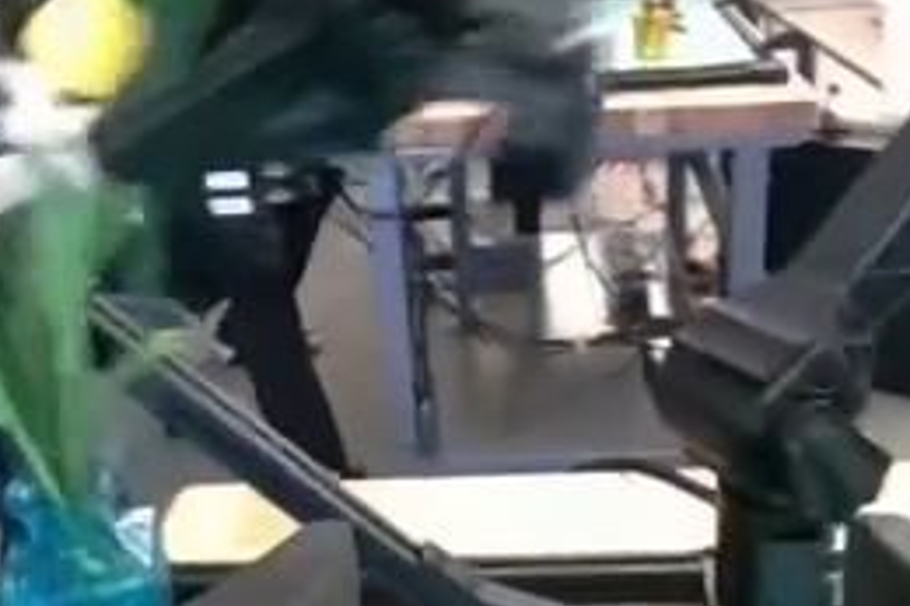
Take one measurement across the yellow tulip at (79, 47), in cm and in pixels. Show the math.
Real span ≈ 2.9 cm
Edges: (48, 79), (127, 0)
Span in the image = √((127 - 48)² + (79 - 0)²) = 112 px
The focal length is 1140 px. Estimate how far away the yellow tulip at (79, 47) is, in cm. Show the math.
Depth = focal length · real span / span in the image = 1140 · 2.9 / 112 = 29.5 cm
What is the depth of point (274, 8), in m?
0.290
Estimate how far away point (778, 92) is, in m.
1.708
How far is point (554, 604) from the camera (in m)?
0.544
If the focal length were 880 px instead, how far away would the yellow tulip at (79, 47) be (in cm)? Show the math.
Depth = focal length · real span / span in the image = 880 · 2.9 / 112 = 22.8 cm
